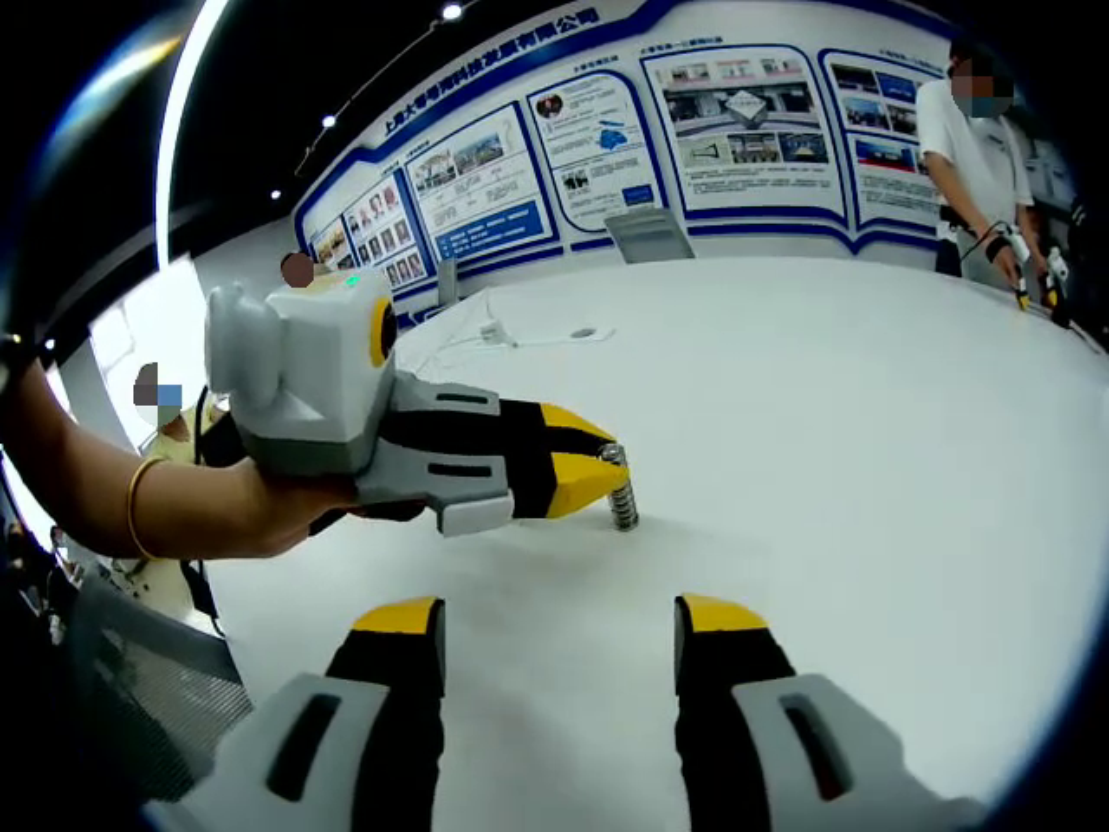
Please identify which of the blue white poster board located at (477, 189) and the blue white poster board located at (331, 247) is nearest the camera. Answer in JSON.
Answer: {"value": "blue white poster board located at (477, 189)"}
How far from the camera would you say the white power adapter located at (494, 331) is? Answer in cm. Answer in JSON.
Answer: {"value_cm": 59.4}
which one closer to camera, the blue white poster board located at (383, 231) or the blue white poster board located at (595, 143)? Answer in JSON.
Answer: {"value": "blue white poster board located at (595, 143)"}
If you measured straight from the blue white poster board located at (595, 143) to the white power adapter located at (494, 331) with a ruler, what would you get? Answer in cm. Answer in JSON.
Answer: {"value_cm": 188.3}
